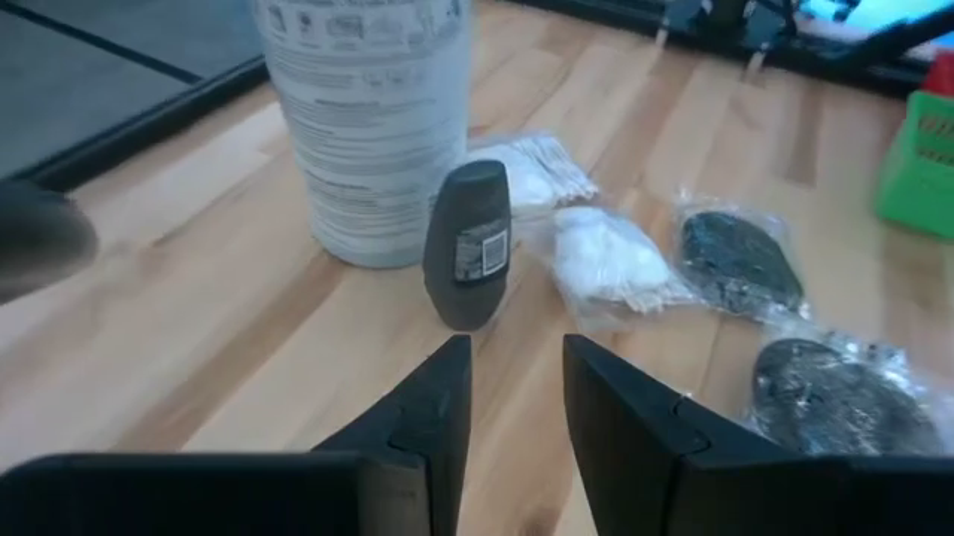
Which is closer to the end-of-arm tool, the dark grey deodorant stick or the green tray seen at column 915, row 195?
A) the dark grey deodorant stick
B) the green tray
Answer: A) the dark grey deodorant stick
What's the distance between the gripper's fingertips and the barcode label seen at column 495, row 244?
A) 5.1 inches
B) 3.1 inches
Answer: A) 5.1 inches
how far in front of the tool tip is the black round packet seen at column 734, row 262, along the approach
A) 17.8 inches
B) 8.6 inches
Answer: B) 8.6 inches
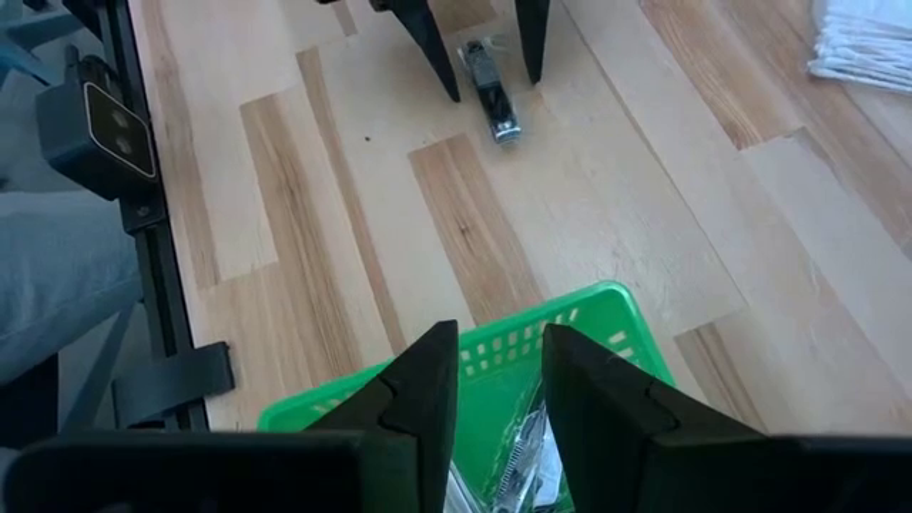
What's the distance between the gripper's fingertips and the green tray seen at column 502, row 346?
A) 1.6 inches
B) 1.1 inches
C) 2.5 inches
D) 3.7 inches
Answer: D) 3.7 inches
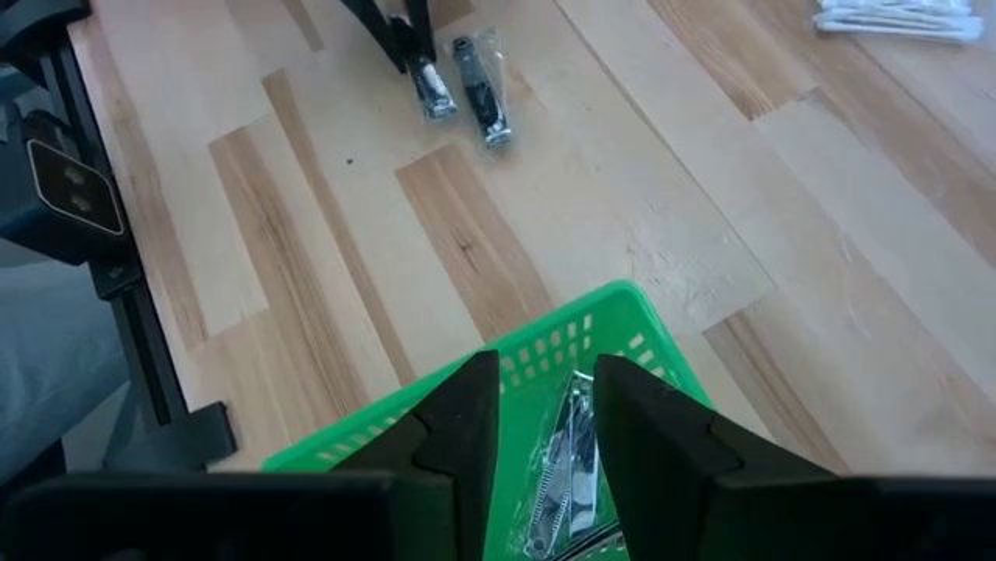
What's the distance between the gripper's fingertips and the green tray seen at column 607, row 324?
A) 3.9 inches
B) 7.2 inches
Answer: A) 3.9 inches
